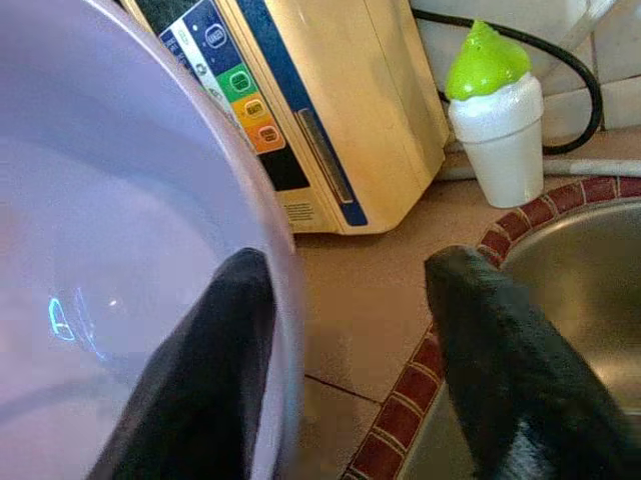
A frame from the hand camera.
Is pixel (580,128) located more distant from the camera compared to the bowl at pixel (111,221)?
Yes
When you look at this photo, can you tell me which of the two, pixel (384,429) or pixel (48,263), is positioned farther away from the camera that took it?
Pixel (384,429)
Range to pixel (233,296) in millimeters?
Approximately 73 millimetres
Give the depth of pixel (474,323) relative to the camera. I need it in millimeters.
Approximately 74 millimetres
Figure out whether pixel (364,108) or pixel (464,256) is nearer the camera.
Pixel (464,256)
